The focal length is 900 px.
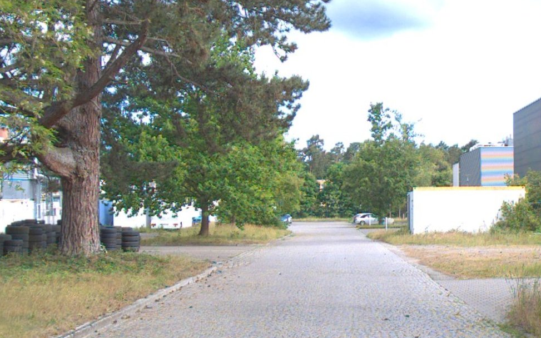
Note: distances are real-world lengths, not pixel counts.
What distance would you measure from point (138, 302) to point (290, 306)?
114 inches

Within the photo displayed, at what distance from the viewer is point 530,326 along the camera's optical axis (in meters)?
11.6

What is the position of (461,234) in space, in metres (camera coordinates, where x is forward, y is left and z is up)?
(45.14, -9.73, -3.20)

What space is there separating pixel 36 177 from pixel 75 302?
1377 cm

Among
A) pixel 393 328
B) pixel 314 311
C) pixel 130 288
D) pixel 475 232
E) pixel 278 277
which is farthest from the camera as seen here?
pixel 475 232

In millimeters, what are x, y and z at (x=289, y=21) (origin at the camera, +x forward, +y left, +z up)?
(25714, -573, 3947)

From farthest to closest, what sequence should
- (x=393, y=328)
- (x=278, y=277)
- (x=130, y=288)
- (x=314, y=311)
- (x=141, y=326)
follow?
(x=278, y=277) > (x=130, y=288) > (x=314, y=311) > (x=141, y=326) > (x=393, y=328)

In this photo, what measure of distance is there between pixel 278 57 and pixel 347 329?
13.3m

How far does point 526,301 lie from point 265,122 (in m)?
18.0

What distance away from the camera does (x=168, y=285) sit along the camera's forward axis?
64.8 ft

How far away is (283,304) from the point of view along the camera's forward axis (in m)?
15.5

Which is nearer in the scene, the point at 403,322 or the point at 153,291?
the point at 403,322

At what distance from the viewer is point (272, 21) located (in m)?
25.5

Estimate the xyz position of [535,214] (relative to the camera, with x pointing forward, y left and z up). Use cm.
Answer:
(4764, -1438, -236)

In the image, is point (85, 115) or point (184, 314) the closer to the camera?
point (184, 314)

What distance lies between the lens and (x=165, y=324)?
44.8ft

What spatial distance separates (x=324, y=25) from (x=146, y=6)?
11236mm

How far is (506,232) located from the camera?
45.9m

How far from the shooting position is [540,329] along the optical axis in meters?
10.9

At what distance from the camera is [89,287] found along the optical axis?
17081 mm

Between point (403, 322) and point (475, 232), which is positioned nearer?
point (403, 322)

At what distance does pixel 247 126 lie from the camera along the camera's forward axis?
29.0m

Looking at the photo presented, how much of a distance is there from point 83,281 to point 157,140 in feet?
91.3
